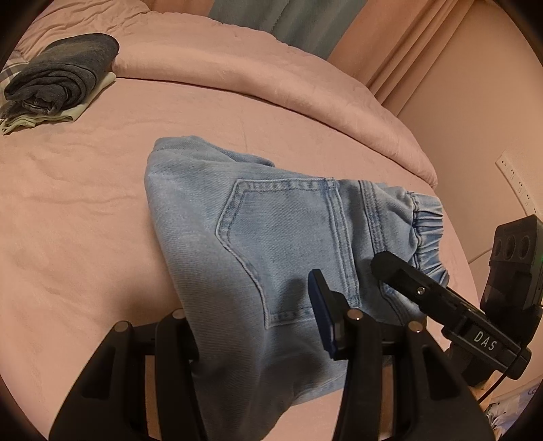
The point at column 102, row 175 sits 17.7 centimetres from the camera.
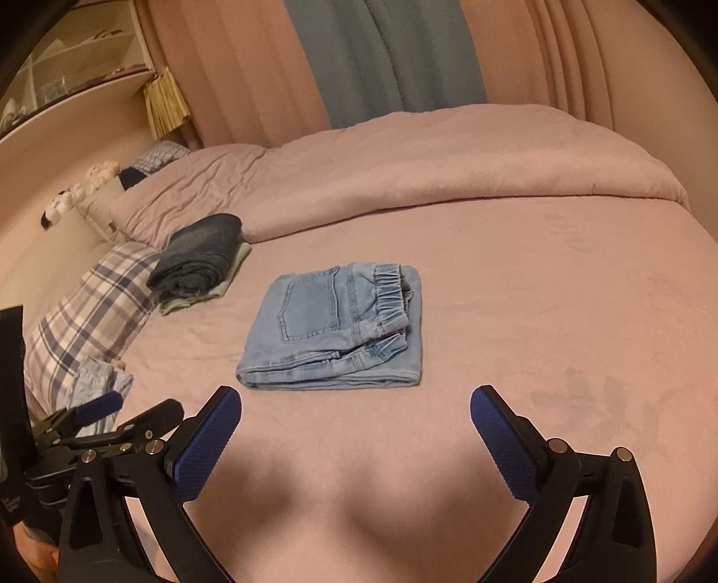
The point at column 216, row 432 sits 8.5 centimetres from the camera.
